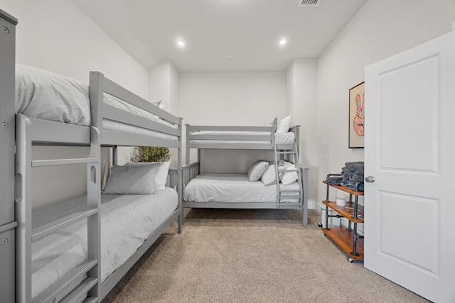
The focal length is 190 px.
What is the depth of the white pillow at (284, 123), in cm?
328.1
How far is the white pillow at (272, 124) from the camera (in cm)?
327.1
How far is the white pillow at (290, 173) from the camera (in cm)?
291.2
